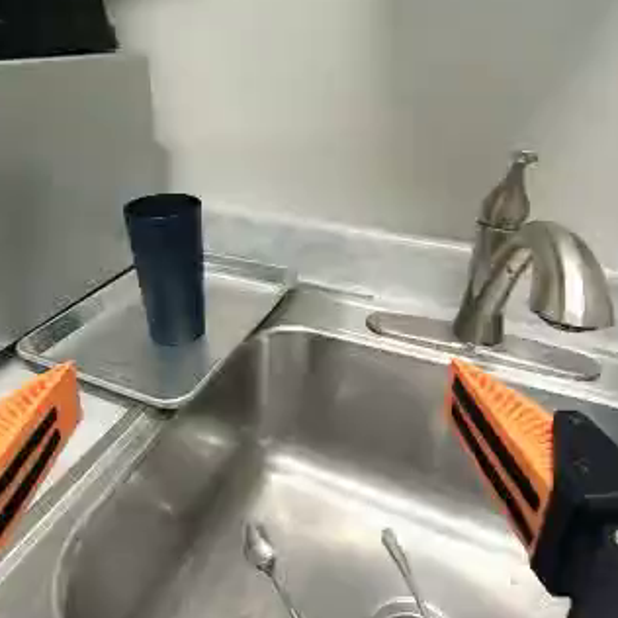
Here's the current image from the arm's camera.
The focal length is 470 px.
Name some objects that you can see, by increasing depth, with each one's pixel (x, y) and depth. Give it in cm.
1. silver faucet: [570, 290], 31.6 cm
2. soap dispenser: [505, 208], 48.5 cm
3. dark blue cup: [165, 237], 50.0 cm
4. metal tray: [106, 335], 57.9 cm

